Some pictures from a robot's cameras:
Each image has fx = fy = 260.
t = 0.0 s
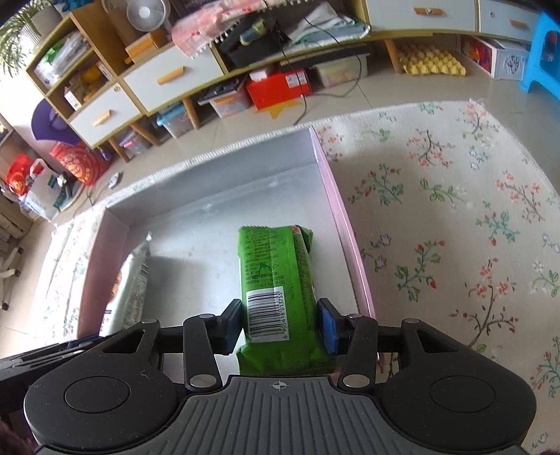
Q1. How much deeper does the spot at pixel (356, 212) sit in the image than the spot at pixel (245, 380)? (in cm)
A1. I'd say 15.1 cm.

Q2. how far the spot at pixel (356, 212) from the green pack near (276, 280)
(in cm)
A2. I'd say 11.0 cm.

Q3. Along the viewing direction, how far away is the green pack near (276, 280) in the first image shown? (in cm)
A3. Close to 13.0 cm.

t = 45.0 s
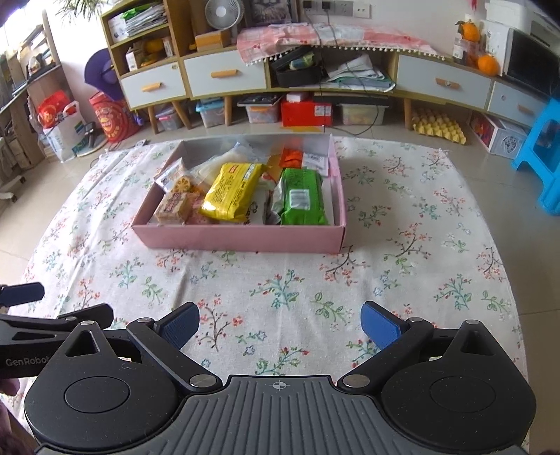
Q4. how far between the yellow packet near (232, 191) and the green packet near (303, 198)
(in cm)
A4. Around 7.7 cm, point to point.

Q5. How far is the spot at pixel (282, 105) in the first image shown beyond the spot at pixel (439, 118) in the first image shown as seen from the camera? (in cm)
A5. About 66.2 cm further away.

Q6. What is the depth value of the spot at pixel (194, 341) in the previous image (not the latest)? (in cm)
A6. Roughly 7.4 cm from the viewpoint.

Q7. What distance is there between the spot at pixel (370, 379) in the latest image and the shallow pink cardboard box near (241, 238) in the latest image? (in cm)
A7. Around 23.5 cm.

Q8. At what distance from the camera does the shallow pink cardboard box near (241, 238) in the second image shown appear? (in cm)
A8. 28.0 cm from the camera.

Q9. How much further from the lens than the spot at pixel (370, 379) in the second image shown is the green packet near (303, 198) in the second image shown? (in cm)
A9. The green packet near (303, 198) in the second image shown is 22.7 cm farther back.

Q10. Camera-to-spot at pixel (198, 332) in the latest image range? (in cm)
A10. Roughly 24.2 cm from the viewpoint.

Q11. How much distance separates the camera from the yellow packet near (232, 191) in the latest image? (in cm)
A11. 28.1 cm, roughly.

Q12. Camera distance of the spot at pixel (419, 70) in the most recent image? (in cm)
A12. Maybe 77.7 cm.

